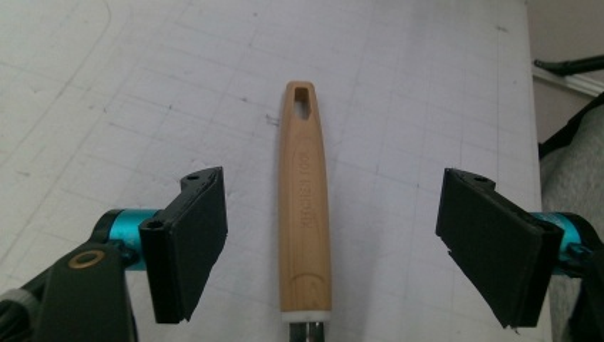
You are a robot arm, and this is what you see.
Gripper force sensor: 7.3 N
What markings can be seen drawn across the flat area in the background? Faint grid-like lines
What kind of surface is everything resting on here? A scuffed white tabletop
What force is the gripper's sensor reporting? The gripper's force sensor reads 7.3 N.
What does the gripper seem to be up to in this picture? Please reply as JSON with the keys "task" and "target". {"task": "lining up to grasp an object", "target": "wooden-looking utensil handle"}
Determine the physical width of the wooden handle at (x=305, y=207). Approximately 22 mm
